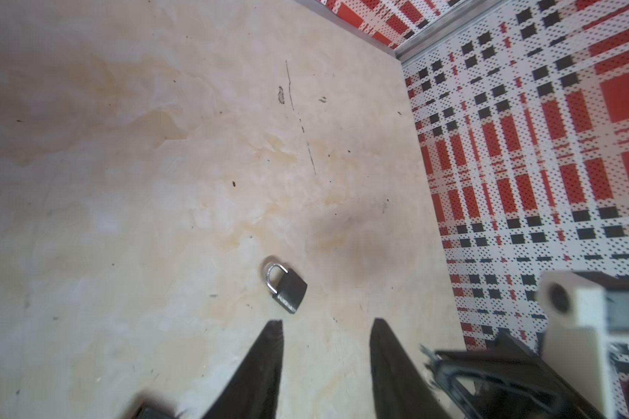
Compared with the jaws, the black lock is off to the left.
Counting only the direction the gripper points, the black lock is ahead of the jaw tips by 0.125 m.
